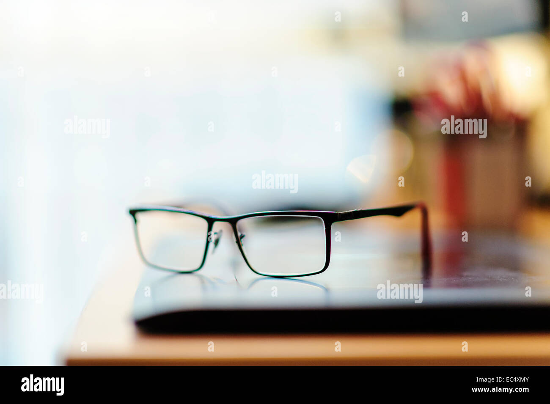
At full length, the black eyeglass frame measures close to 160 mm.
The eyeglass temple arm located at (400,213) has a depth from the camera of 280 mm.
